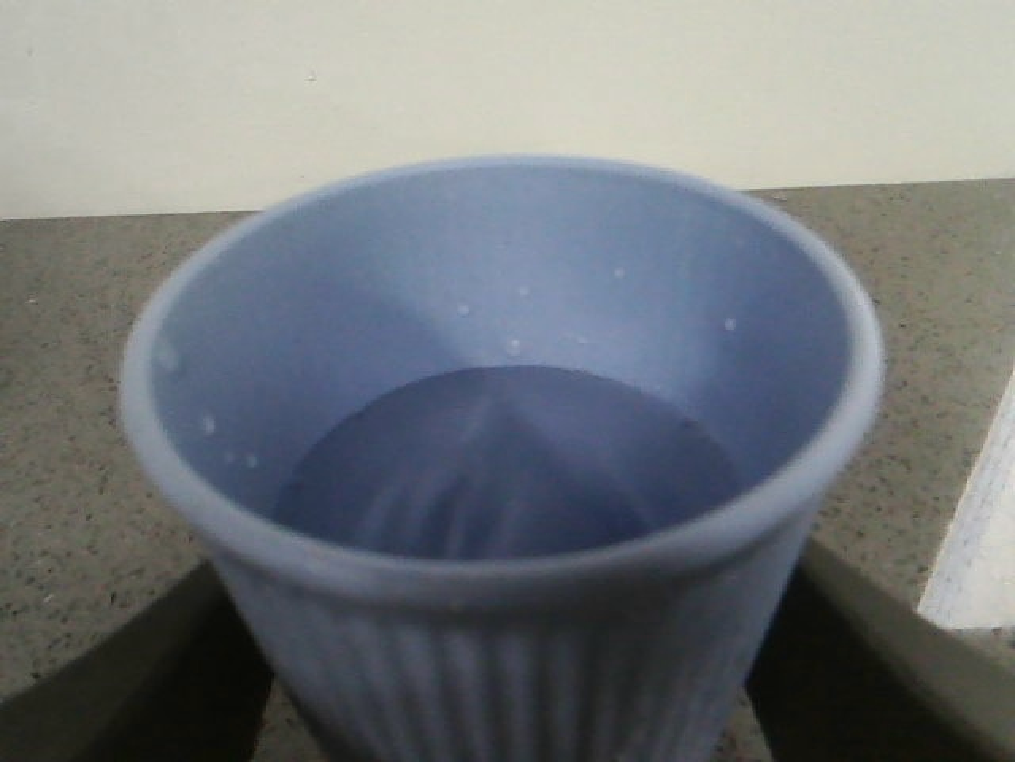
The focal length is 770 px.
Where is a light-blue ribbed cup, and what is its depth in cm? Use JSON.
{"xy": [611, 651], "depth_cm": 6.3}
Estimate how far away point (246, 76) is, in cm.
34.2
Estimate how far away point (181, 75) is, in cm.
34.3
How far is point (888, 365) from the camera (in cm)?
25.7
